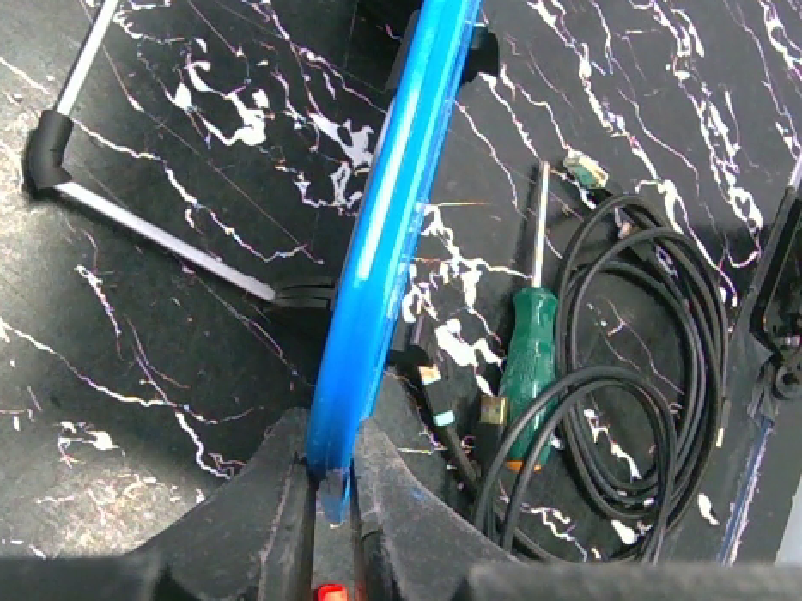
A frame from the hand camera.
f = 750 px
Counting only the direction the gripper points, the green-handled screwdriver is ahead of the jaw tips by 12.6 centimetres.
To line up with the green-handled screwdriver, the gripper must shift right.
